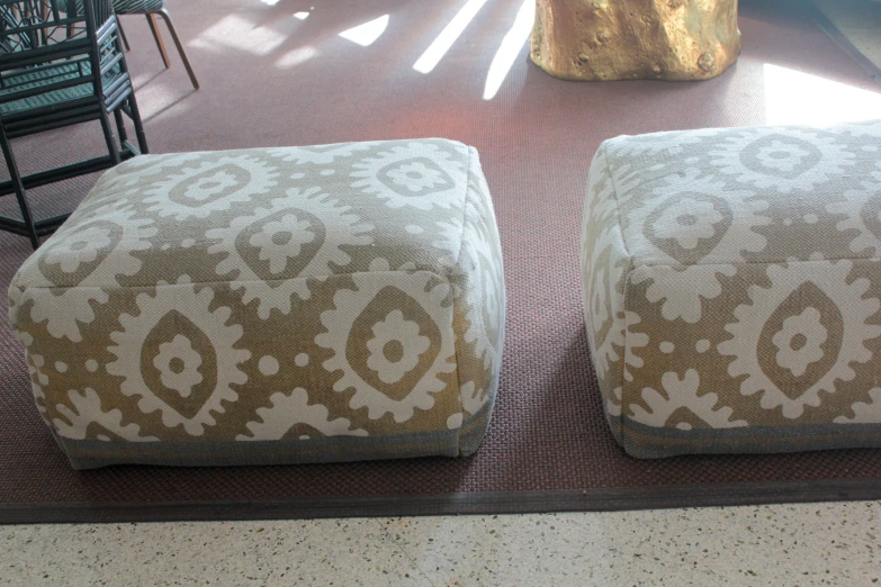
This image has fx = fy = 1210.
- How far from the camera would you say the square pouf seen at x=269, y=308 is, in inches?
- 65 in
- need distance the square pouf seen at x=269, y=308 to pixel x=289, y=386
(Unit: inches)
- 5 in
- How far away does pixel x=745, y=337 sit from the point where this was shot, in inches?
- 64 in
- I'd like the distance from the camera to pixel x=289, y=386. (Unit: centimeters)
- 168 cm
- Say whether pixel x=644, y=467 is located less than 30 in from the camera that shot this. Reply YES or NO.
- NO
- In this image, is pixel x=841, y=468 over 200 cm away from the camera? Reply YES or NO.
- NO
